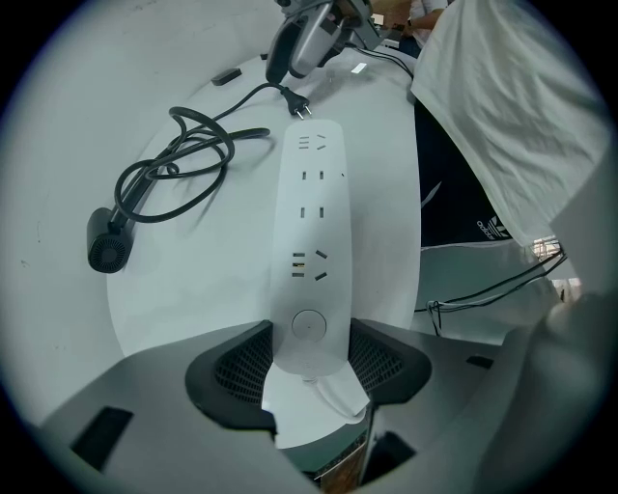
* **nearer item, the surface at (305, 367) vs the surface at (350, 151):** the surface at (305, 367)
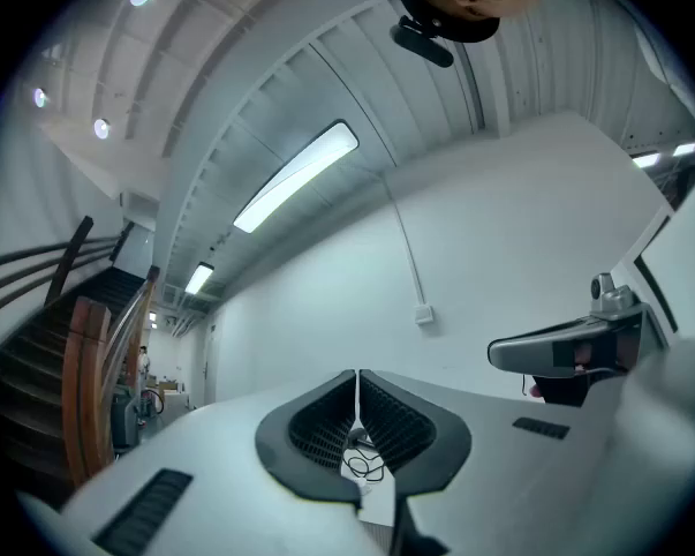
* **nearer item, the surface at (393, 300) vs the surface at (246, 328):** the surface at (393, 300)
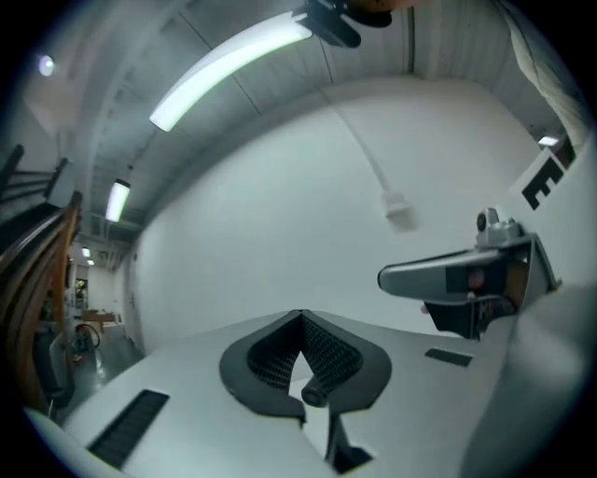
* **nearer item, the surface at (177, 205) vs the surface at (429, 208):** the surface at (429, 208)
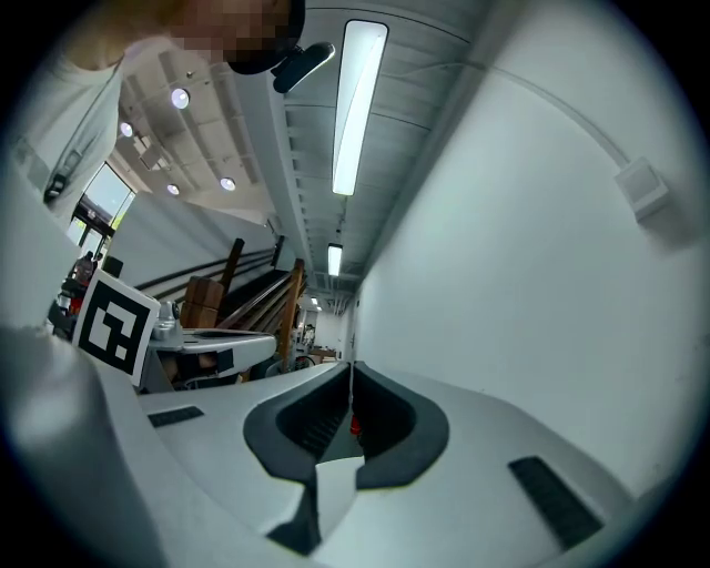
* **nearer item, the surface at (402, 361) vs the surface at (359, 311):** the surface at (402, 361)
